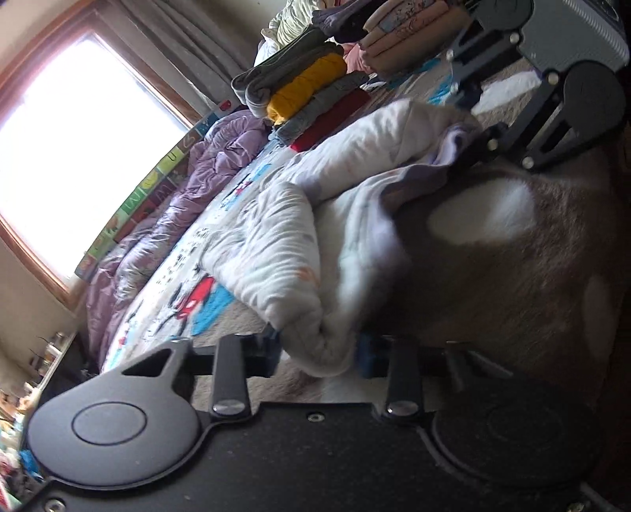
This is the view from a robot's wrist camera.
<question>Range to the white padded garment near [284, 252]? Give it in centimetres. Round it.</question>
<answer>16 centimetres.</answer>
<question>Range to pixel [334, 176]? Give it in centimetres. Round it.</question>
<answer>23 centimetres.</answer>
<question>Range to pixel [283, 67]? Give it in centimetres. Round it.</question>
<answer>51 centimetres.</answer>
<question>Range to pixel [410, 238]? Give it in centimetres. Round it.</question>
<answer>17 centimetres.</answer>
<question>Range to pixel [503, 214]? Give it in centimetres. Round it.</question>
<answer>13 centimetres.</answer>
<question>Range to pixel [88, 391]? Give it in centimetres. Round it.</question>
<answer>5 centimetres.</answer>
